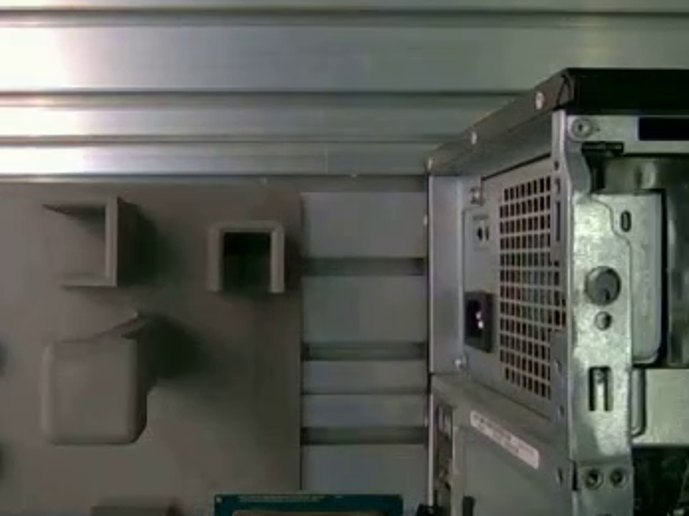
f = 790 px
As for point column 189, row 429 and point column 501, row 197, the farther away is point column 189, row 429.
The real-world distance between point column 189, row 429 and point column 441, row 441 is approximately 0.11 m.
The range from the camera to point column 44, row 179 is 0.36 m.
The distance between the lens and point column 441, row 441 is 0.35 m.
